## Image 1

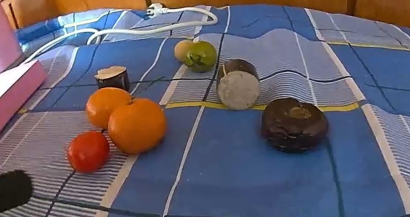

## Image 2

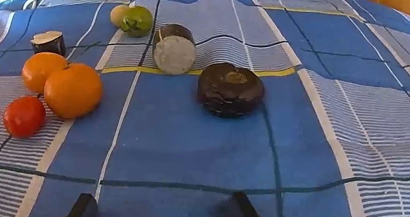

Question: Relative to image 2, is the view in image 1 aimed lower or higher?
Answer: higher

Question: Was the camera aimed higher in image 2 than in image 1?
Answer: no

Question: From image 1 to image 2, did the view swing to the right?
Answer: yes

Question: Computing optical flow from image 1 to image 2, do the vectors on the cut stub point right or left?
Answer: left

